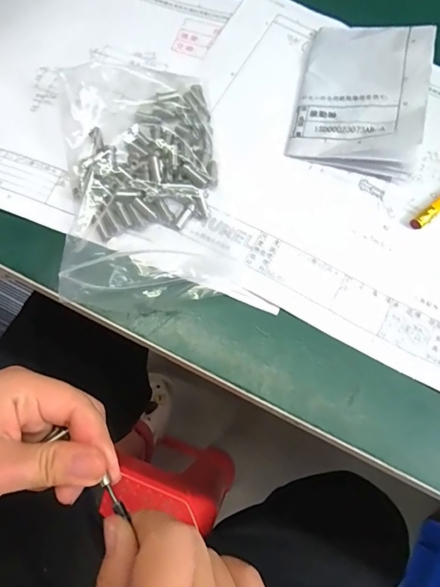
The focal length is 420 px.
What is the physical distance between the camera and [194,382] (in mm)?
900

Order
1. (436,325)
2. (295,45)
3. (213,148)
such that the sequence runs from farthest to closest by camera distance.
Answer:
(295,45) > (213,148) > (436,325)

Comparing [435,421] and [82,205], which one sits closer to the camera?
[82,205]

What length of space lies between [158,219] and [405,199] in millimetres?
149

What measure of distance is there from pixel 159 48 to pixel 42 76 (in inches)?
3.14

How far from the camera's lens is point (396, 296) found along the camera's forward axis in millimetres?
238

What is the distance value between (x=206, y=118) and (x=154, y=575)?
0.242 metres

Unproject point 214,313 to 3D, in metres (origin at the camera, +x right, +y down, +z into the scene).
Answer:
(-0.003, 0.013, 0.271)

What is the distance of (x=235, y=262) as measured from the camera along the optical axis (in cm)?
24.0

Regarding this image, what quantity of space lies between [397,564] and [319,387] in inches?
12.30

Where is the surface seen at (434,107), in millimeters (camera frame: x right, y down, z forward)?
(140, -121, 280)

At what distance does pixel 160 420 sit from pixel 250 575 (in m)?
0.560

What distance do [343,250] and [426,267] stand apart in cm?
4.8

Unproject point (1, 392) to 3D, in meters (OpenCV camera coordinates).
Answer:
(-0.108, 0.049, 0.207)

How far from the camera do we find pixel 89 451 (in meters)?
0.199

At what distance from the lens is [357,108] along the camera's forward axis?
0.860 feet

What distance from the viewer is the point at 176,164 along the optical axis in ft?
0.810

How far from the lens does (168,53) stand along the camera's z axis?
0.944 feet

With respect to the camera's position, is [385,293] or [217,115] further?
[217,115]

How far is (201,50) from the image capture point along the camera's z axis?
29.0 cm

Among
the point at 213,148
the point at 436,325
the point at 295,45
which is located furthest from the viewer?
the point at 295,45

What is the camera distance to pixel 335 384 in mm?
281

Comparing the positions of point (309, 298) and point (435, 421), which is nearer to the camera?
point (309, 298)
